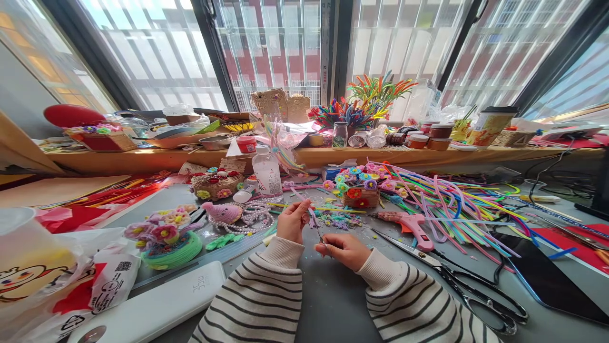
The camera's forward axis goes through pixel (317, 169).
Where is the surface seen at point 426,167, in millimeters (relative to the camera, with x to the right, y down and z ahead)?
(462, -9, 638)

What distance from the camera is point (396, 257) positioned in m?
0.287

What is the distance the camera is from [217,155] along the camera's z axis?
0.564 metres

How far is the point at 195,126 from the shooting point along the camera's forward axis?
59.4 cm

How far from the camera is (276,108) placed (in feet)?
3.385

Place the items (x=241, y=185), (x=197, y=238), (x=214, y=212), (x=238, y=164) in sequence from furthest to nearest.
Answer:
(x=238, y=164)
(x=241, y=185)
(x=214, y=212)
(x=197, y=238)

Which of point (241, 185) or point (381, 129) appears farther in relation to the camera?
point (381, 129)

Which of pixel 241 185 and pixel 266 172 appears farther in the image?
pixel 241 185

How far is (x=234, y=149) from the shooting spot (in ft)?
1.728

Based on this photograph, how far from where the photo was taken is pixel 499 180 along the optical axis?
1.990ft

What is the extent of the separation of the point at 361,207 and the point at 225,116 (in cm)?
96.1

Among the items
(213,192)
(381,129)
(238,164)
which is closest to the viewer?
(213,192)

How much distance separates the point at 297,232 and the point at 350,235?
0.091 metres

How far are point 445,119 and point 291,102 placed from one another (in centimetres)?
100.9

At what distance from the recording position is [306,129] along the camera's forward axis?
2.739 feet

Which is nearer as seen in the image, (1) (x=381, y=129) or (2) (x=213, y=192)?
(2) (x=213, y=192)

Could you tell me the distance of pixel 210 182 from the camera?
421mm

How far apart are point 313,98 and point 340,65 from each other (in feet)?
0.912

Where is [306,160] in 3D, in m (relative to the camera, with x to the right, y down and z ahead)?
(-0.042, -0.040, 0.540)

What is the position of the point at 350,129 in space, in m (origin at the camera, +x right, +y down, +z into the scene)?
(0.140, -0.223, 0.635)

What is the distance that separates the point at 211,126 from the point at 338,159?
551mm

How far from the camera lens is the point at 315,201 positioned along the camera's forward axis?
45.8 centimetres

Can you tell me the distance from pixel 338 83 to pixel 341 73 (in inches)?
2.43
